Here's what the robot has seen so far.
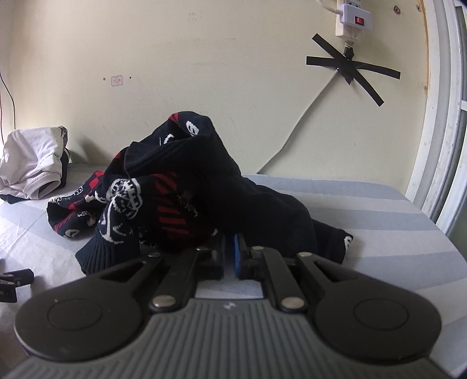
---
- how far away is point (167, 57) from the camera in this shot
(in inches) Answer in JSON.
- {"value_in": 13.6}
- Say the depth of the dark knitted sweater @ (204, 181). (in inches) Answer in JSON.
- {"value_in": 6.1}
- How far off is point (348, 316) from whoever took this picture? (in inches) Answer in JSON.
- {"value_in": 1.8}
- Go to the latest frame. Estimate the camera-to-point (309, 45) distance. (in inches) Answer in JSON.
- {"value_in": 12.1}
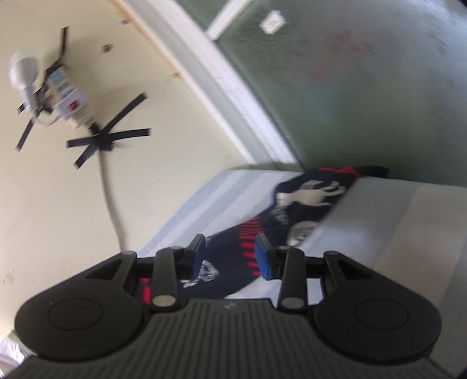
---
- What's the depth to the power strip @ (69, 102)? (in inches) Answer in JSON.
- {"value_in": 12.3}
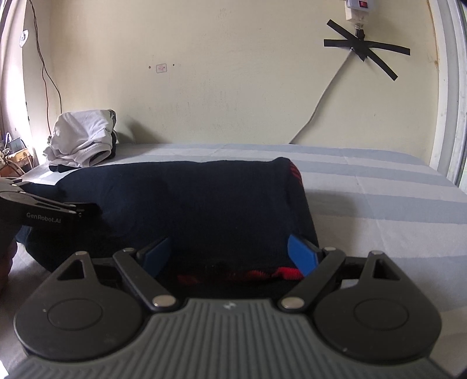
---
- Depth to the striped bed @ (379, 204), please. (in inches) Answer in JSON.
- {"value_in": 9.6}
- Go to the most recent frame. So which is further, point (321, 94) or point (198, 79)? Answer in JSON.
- {"value": "point (198, 79)"}
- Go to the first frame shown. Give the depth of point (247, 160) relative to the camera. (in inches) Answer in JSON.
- {"value_in": 16.6}
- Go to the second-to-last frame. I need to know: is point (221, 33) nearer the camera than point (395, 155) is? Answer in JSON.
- {"value": false}
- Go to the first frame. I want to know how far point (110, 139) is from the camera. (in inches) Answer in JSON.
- {"value_in": 17.2}
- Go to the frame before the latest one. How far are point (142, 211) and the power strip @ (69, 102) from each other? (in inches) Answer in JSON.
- {"value_in": 11.5}
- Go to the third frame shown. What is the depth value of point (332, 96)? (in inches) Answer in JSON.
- {"value_in": 14.1}
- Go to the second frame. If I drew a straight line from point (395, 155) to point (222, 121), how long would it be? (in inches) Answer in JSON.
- {"value_in": 15.0}
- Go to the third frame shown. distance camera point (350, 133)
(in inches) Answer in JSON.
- {"value_in": 14.9}
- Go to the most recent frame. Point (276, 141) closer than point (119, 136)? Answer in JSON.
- {"value": true}
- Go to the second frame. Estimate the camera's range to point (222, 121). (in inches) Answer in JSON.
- {"value_in": 19.8}
